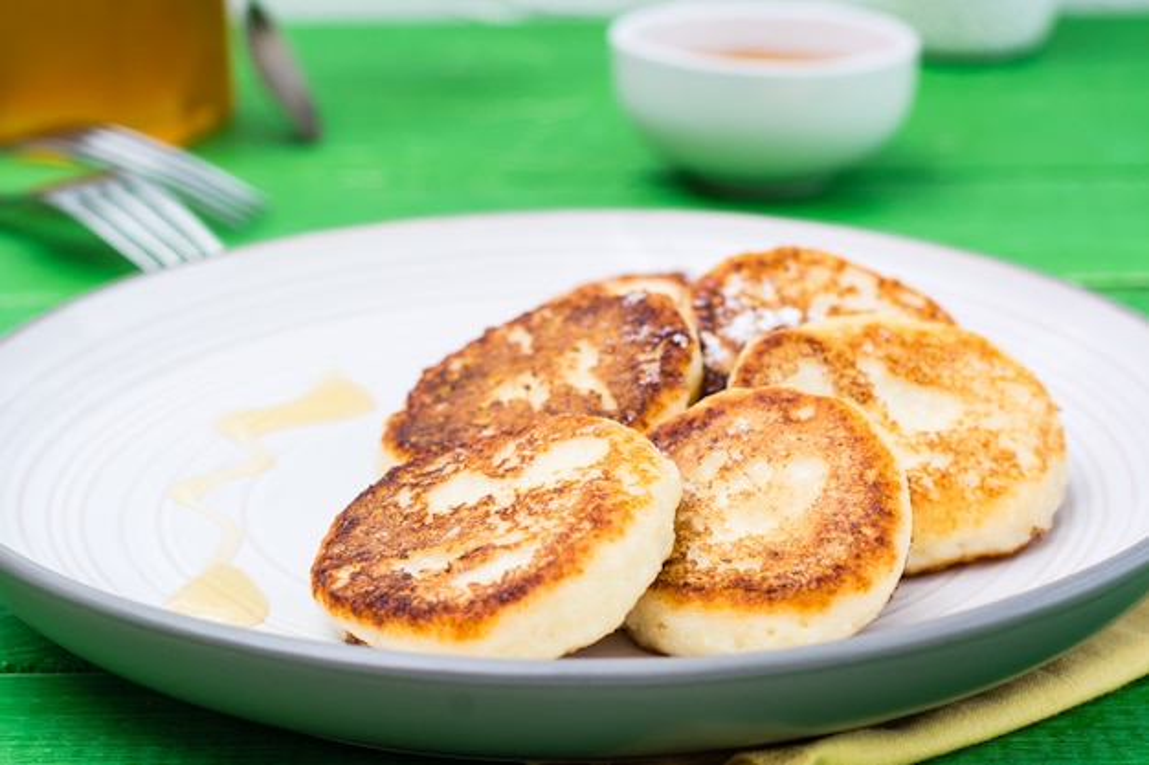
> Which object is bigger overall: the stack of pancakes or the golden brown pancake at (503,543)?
the stack of pancakes
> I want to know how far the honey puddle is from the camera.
59.9 cm
